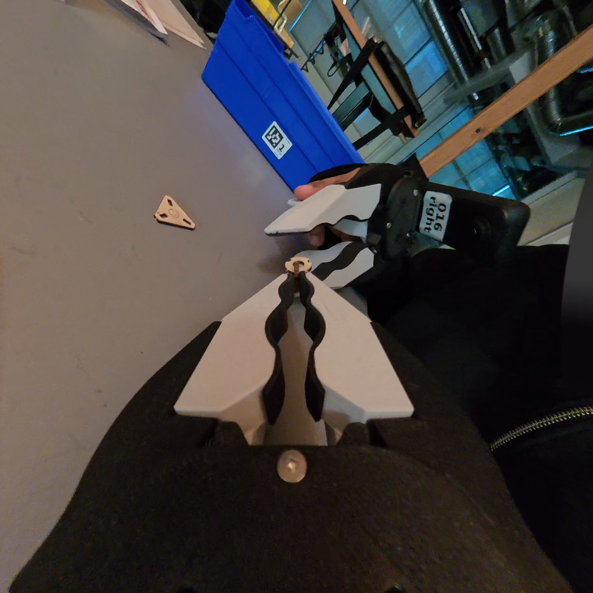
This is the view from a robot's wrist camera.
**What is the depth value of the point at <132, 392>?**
Roughly 0.111 m from the viewpoint.

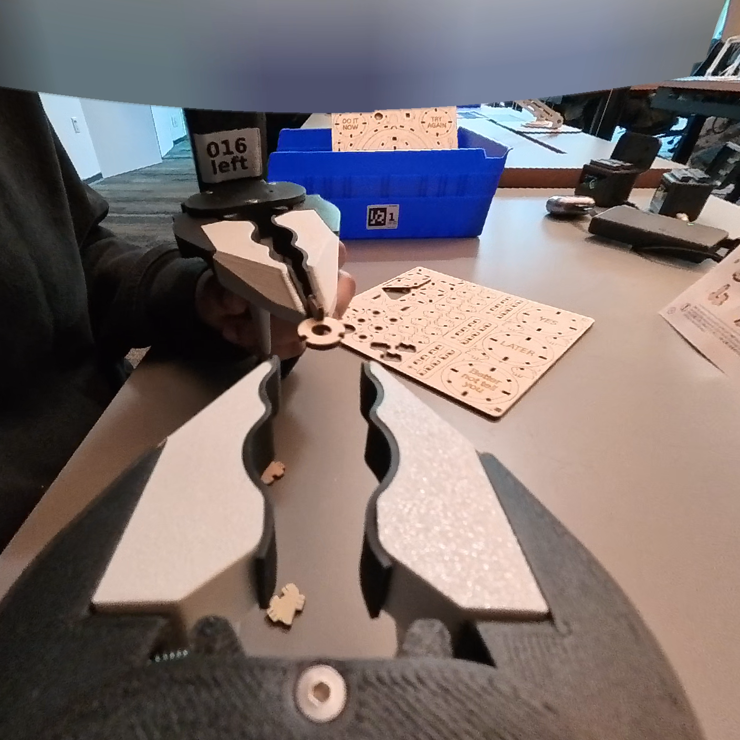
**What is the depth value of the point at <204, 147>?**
Roughly 0.249 m from the viewpoint.

